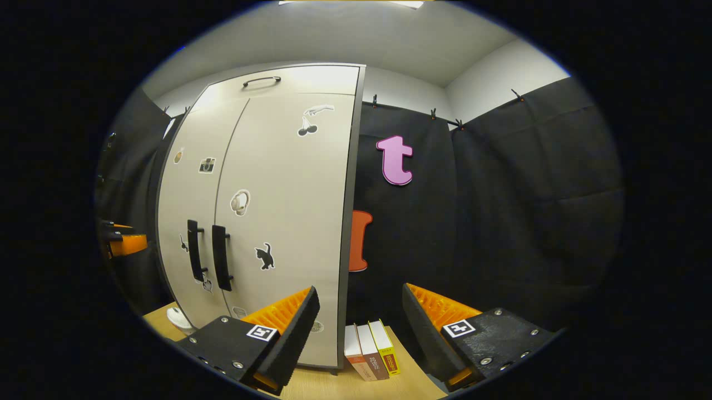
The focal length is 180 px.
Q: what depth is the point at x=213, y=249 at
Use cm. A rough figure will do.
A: It's 22 centimeters away.
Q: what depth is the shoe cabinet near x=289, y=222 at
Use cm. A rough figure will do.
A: It's 28 centimeters away.
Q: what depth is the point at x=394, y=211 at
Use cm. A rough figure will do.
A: It's 73 centimeters away.
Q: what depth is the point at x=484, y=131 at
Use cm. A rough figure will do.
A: It's 65 centimeters away.
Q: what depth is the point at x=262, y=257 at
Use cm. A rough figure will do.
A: It's 27 centimeters away.
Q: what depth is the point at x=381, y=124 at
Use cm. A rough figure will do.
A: It's 77 centimeters away.
